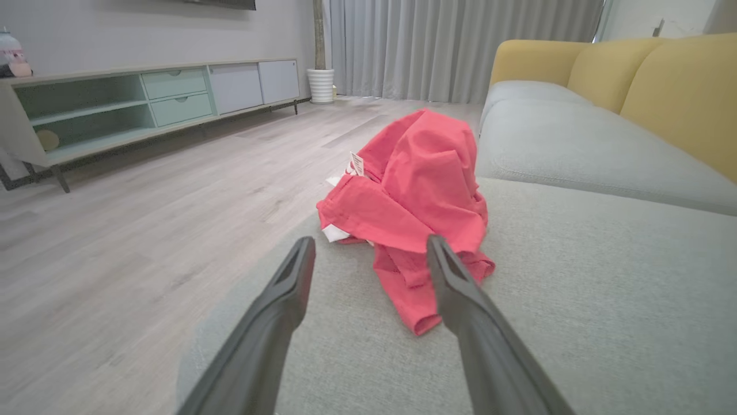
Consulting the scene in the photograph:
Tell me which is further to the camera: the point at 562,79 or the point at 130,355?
the point at 562,79

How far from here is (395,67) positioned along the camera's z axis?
3629 millimetres

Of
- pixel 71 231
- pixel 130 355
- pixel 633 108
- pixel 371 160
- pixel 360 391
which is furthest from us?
pixel 633 108

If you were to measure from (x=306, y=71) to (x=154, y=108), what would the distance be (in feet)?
6.934

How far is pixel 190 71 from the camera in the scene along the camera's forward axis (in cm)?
172.3

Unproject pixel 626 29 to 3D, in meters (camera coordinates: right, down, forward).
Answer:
(2.024, -1.493, 2.061)

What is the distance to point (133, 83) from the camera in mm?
1499

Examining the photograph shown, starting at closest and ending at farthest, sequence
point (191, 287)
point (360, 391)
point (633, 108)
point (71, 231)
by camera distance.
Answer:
point (360, 391) < point (191, 287) < point (71, 231) < point (633, 108)

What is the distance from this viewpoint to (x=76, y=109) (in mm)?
1351

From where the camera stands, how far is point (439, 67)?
3.452 meters

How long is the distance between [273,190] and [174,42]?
61.43 inches

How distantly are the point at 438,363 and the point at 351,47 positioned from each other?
4.271 metres

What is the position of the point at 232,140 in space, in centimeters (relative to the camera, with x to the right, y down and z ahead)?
(-97.6, -57.0, 201.5)

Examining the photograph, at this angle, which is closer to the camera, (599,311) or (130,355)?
(599,311)

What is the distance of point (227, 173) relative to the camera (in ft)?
4.866

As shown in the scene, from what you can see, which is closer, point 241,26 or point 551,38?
point 241,26

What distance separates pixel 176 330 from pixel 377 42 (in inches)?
154.11

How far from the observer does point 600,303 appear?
237 millimetres

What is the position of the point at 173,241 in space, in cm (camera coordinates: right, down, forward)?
(-67.6, 7.5, 96.3)

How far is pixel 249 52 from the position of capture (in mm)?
2530

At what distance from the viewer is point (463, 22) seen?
10.319ft

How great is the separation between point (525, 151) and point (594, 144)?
0.183 m

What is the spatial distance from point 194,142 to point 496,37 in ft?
10.745
